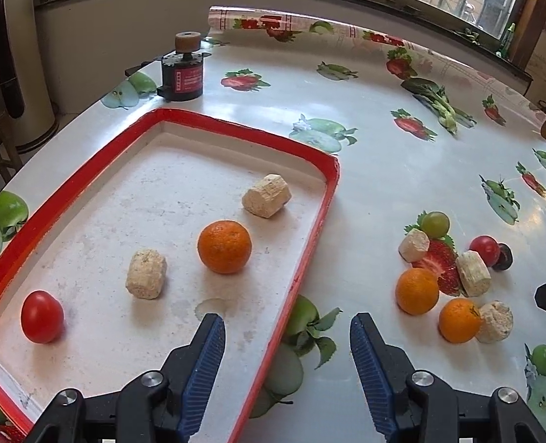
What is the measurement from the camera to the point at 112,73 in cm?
144.6

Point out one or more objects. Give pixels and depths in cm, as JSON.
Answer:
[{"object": "beige block", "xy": [146, 274], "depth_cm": 17.6}, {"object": "black jar", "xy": [183, 76], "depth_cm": 34.8}, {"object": "tomato", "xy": [42, 317], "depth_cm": 14.1}, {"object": "red-rimmed tray", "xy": [307, 259], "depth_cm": 19.2}]

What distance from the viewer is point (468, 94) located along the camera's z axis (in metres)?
0.563

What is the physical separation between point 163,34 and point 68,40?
685 mm

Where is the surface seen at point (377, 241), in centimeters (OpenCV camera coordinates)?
(9.0, 1.7, 25.1)

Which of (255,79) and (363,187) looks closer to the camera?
(363,187)

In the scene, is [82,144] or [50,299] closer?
[50,299]

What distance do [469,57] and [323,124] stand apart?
4.066 feet

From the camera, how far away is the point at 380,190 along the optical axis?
11.65 inches

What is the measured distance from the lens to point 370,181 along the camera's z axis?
11.94 inches

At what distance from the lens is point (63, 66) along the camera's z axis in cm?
139.0

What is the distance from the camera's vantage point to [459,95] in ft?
1.835

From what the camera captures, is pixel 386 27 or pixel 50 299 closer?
pixel 50 299

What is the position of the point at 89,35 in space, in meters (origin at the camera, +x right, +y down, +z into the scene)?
(-1.056, -1.081, 1.252)

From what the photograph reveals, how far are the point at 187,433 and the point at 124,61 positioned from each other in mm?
1827

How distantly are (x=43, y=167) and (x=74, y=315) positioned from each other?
172 mm

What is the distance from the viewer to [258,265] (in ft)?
0.713

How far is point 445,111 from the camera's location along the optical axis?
0.442 metres
